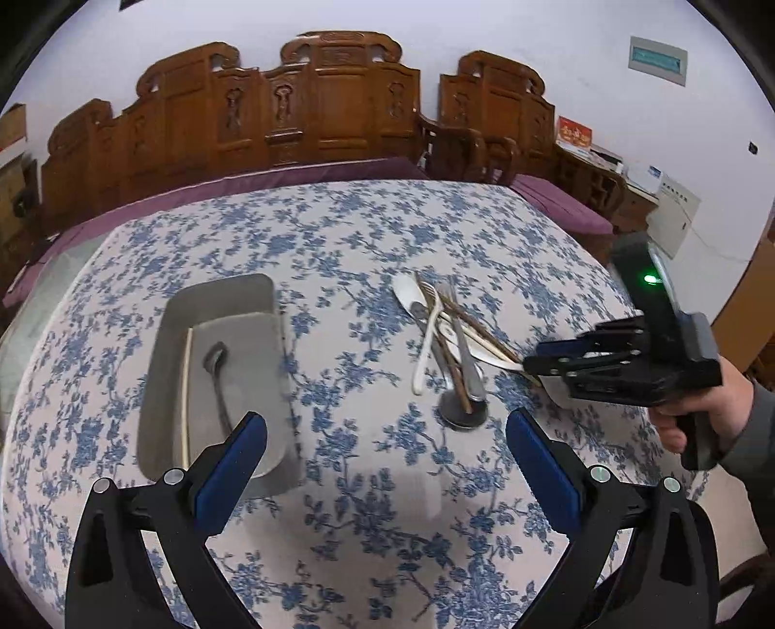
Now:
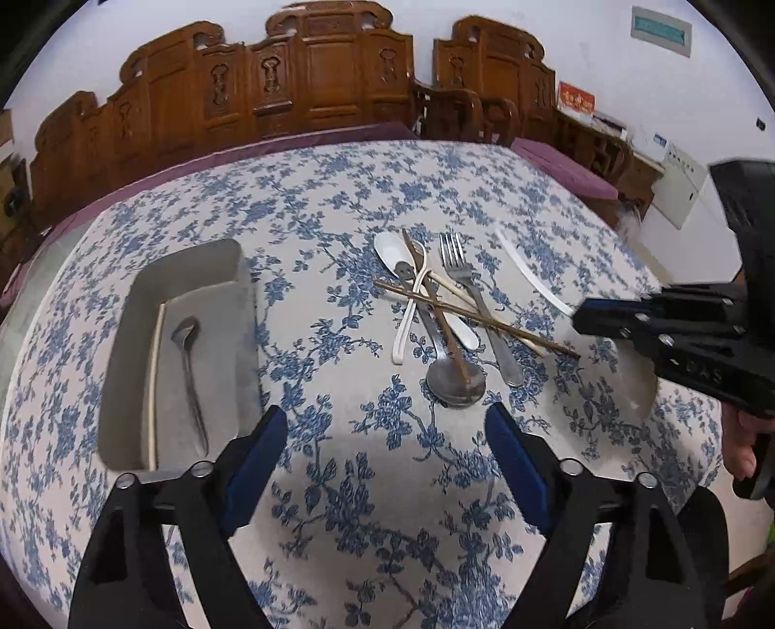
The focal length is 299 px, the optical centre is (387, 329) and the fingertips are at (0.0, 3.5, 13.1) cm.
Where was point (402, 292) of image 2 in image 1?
[417, 330]
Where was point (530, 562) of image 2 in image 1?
[534, 562]
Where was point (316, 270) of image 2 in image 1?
[338, 307]
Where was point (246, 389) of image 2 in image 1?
[278, 412]
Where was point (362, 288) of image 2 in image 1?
[380, 325]
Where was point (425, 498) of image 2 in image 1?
[438, 506]
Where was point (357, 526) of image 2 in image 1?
[381, 530]
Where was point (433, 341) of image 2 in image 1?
[443, 374]
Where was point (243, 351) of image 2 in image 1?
[273, 378]
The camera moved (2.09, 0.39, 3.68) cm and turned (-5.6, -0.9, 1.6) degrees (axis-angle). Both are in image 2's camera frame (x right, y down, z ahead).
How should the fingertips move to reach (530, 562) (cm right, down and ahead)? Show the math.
Same point in image 1: (534, 562)
Lens distortion: too large to triangulate
Depth ≈ 13.7 cm
Right of the camera ≈ 9.6 cm
Down from the camera ≈ 15.8 cm
From the fingertips = (right, down, depth) - fingertips = (9.6, 15.8, 13.7) - (0.0, 3.5, 13.1) = (9.6, 12.3, 0.6) cm
Between the fingers? no
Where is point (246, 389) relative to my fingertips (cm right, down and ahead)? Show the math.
Same point in image 1: (278, 412)
Lens distortion: too large to triangulate
Depth ≈ 19.8 cm
Right of the camera ≈ -10.3 cm
Down from the camera ≈ 4.4 cm
From the fingertips = (right, down, depth) - fingertips = (-10.3, 4.4, 19.8) - (0.0, 3.5, 13.1) = (-10.3, 0.9, 6.7) cm
Between the fingers? no
